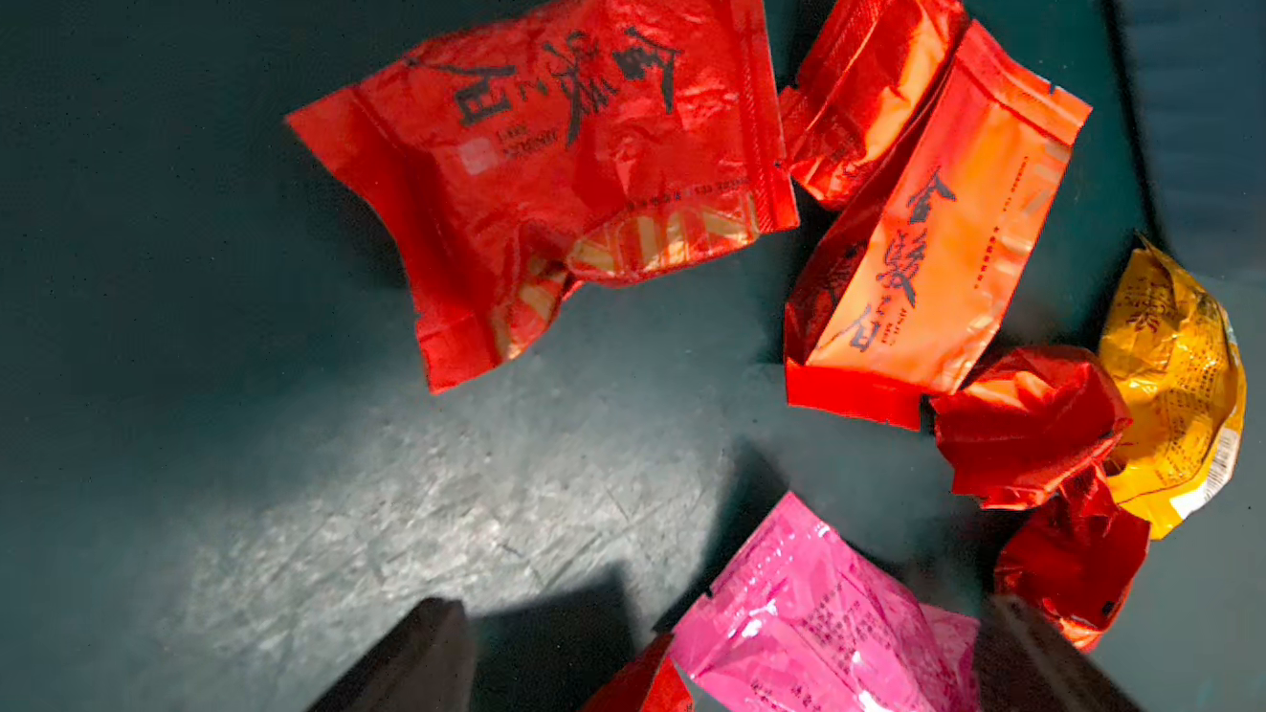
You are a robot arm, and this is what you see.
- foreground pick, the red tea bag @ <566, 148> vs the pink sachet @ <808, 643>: the red tea bag
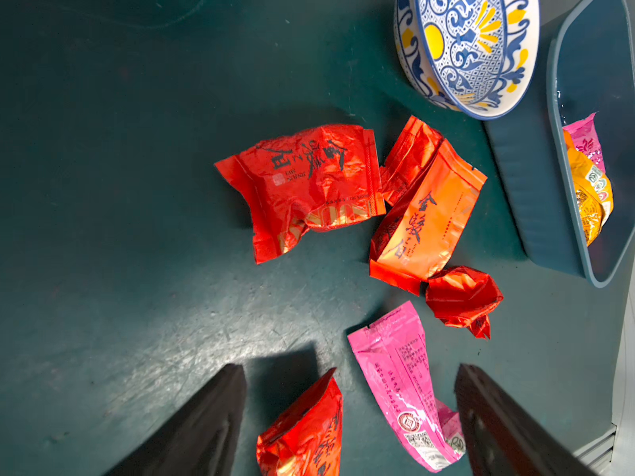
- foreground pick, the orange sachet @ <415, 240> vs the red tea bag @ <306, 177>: the red tea bag
